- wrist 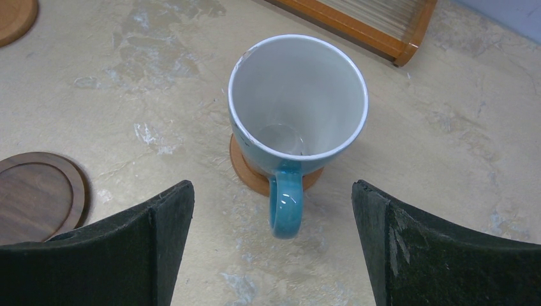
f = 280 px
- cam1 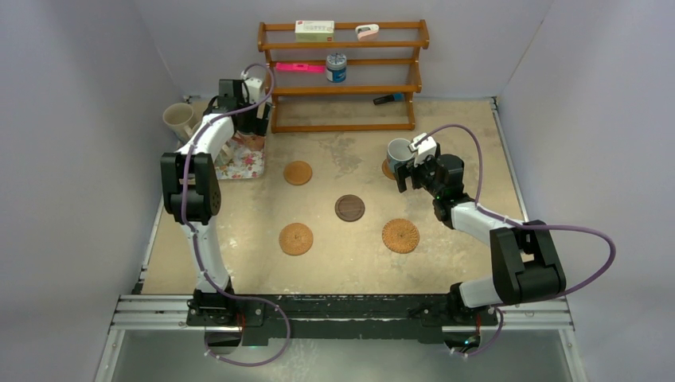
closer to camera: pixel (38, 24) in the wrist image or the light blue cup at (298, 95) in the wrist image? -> light blue cup at (298, 95) in the wrist image
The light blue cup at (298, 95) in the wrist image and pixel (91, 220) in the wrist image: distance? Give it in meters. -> 0.195
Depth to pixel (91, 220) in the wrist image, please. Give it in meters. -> 0.224
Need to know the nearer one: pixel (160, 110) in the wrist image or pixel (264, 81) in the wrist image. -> pixel (264, 81) in the wrist image
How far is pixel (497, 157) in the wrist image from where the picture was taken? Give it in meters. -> 0.291
